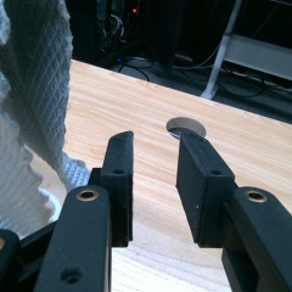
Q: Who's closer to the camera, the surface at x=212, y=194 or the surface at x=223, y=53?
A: the surface at x=212, y=194
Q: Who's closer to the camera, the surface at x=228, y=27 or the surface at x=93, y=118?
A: the surface at x=93, y=118
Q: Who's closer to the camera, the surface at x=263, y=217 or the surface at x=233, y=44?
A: the surface at x=263, y=217
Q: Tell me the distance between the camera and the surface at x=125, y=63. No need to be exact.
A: 1.9 m
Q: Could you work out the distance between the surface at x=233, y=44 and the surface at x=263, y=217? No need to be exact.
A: 1.5 m
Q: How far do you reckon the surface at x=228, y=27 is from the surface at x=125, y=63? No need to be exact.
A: 0.7 m
